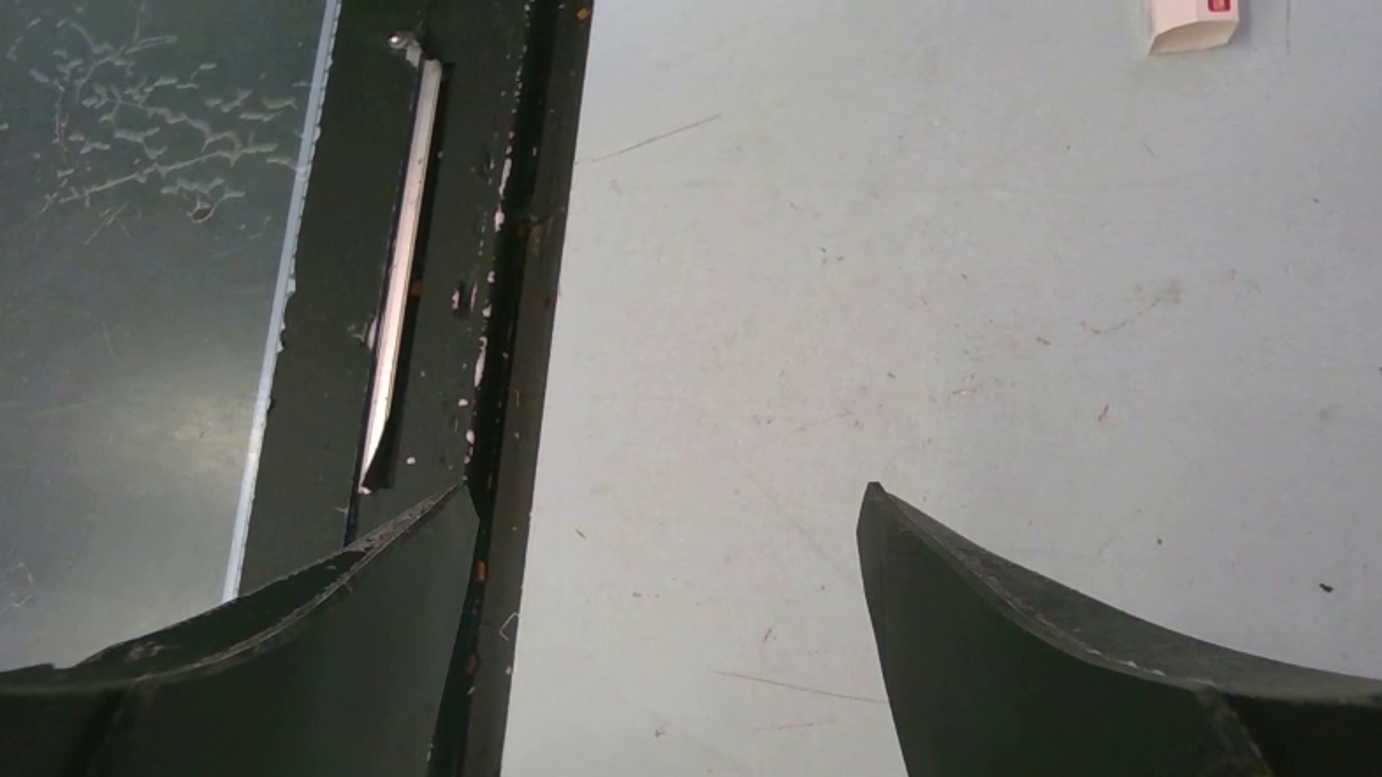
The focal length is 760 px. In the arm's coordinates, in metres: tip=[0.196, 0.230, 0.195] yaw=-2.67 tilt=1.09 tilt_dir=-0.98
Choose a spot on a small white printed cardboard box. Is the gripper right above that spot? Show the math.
Small white printed cardboard box: at (1189, 34)
Going straight down, the gripper lands at: (761, 539)
Error right in the image ≈ 0.183 m
Error up in the image ≈ 0.204 m
Image right, in the arm's axes = (cos(yaw), sin(yaw)) = (cos(-2.67), sin(-2.67)) = (-0.891, -0.454)
Image up, in the arm's axes = (-sin(yaw), cos(yaw)) = (0.454, -0.891)
Move = error right × image right + error up × image up = 0.183 × (-0.891, -0.454) + 0.204 × (0.454, -0.891) = (-0.070, -0.265) m
Target = tip + move = (0.196, 0.230) + (-0.070, -0.265) = (0.126, -0.035) m
Distance to move = √((-0.070)² + (-0.265)²) = 0.274 m
Lined up (within 0.02 m)? 0.274 ≥ 0.02, so no
